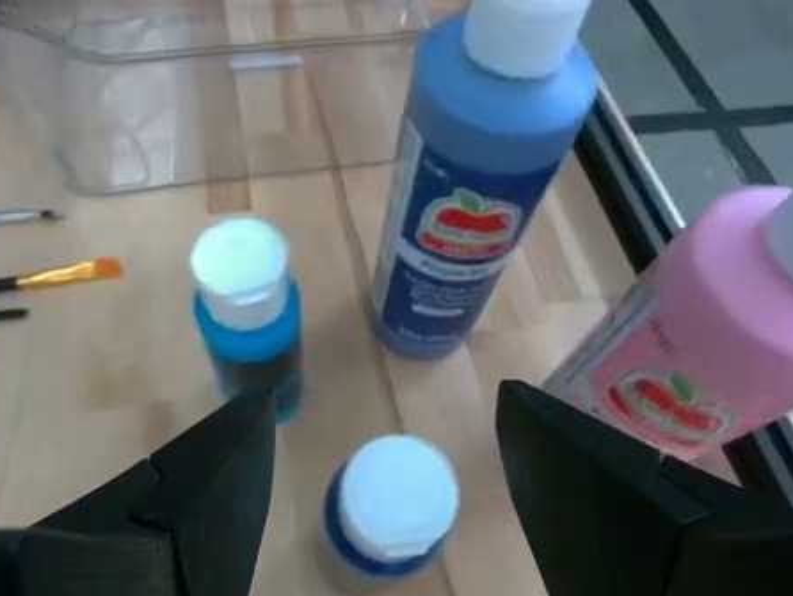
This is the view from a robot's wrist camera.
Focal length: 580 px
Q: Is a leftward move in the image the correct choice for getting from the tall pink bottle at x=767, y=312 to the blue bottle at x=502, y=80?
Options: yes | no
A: yes
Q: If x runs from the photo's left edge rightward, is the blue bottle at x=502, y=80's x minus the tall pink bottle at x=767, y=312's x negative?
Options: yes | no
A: yes
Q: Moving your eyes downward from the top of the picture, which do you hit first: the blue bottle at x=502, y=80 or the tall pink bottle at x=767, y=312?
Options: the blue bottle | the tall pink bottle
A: the blue bottle
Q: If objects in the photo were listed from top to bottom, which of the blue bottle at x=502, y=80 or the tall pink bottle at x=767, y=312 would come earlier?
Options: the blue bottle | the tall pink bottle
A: the blue bottle
